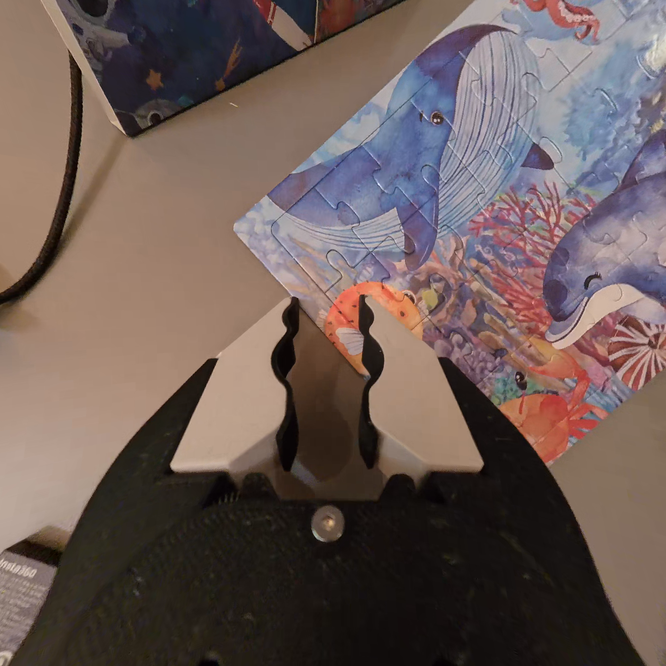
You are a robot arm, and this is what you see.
> the grey desk at pixel (151, 252) or the spot at pixel (508, 18) nearer to camera
A. the spot at pixel (508, 18)
B. the grey desk at pixel (151, 252)
B
> please estimate depth for the spot at pixel (347, 31)
A. 21.5 centimeters
B. 11.7 centimeters
A
> Which is at less depth: the jigsaw puzzle at pixel (479, 202) or the picture-printed box at pixel (187, 54)?
A. the picture-printed box
B. the jigsaw puzzle
A
> Which has the larger depth value, the spot at pixel (577, 126) or the spot at pixel (31, 153)?
A. the spot at pixel (577, 126)
B. the spot at pixel (31, 153)
A
